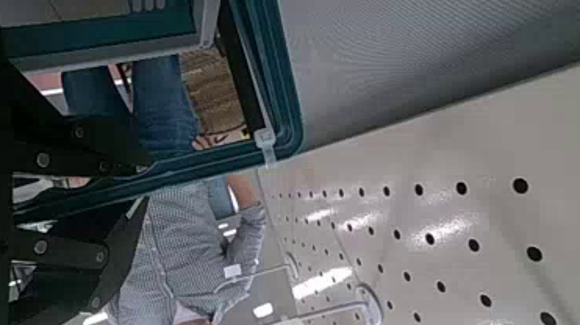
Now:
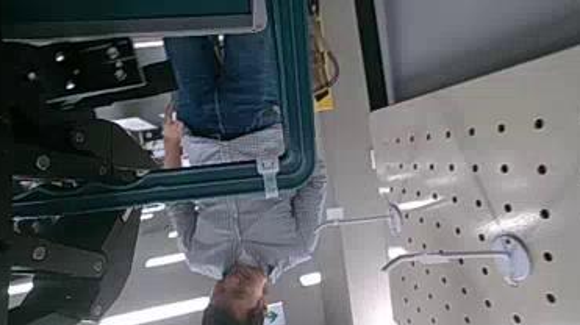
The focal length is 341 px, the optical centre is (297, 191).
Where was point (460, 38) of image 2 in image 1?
[312, 105]
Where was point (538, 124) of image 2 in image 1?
[361, 192]
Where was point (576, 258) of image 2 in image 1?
[405, 308]
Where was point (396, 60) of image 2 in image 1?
hidden
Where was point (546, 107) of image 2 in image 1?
[362, 178]
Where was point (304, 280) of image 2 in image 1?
[258, 311]
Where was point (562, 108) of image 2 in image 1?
[371, 181]
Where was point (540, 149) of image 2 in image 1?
[365, 213]
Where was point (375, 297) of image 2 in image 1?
hidden
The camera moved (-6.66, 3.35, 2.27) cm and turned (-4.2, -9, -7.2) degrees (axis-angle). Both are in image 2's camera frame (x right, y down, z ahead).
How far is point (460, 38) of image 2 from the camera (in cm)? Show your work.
Match in image 1: (312, 105)
Lens distortion: small
Corrected for the turn = (312, 105) rotated by (4.2, 9, 7.2) degrees = (380, 82)
Shift in x = 380 − 460 = -80 px
Pixels from centre = 380 − 297 = 83 px
Depth = (focal length × move right − pixels from centre × move ahead) / shift = (341 × (-6.66) − 83 × 2.27) / (-80) = (-2271.06 − 188.41) / (-80) = -2459.47 / (-80) = 30.7 cm
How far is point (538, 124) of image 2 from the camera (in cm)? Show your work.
Match in image 1: (361, 192)
Lens distortion: small
Corrected for the turn = (361, 192) rotated by (4.2, 9, 7.2) degrees = (420, 178)
Shift in x = 420 − 538 = -118 px
Pixels from centre = 420 − 297 = 123 px
Depth = (focal length × move right − pixels from centre × move ahead) / shift = (341 × (-6.66) − 123 × 2.27) / (-118) = (-2271.06 − 279.21) / (-118) = -2550.27 / (-118) = 21.6 cm
